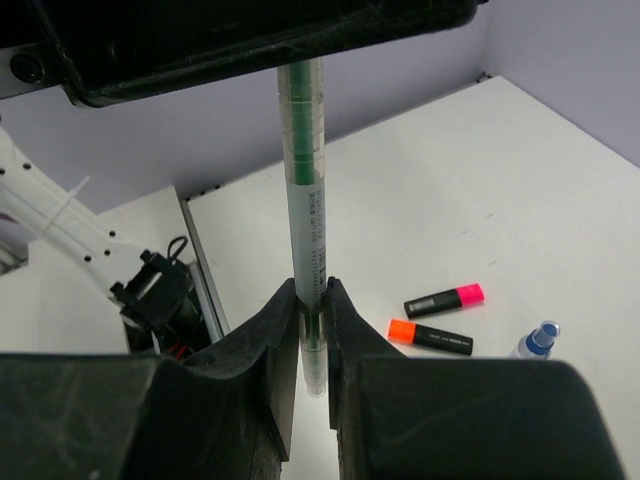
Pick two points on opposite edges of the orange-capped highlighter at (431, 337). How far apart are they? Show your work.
Physical span ≈ 10.4 cm
Opposite edges: (389, 329), (472, 346)
Apparent span = √((472 − 389)² + (346 − 329)²) = 85 px
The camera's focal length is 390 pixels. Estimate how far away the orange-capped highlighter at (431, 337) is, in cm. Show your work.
Depth = focal length × physical span ÷ apparent span = 390 × 10.4 ÷ 85 = 47.7 cm
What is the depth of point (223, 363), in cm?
7.1
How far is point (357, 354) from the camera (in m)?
0.079
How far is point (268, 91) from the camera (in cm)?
68.5
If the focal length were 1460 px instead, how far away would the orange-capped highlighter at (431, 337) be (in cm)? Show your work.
Depth = focal length × physical span ÷ apparent span = 1460 × 10.4 ÷ 85 = 178.6 cm
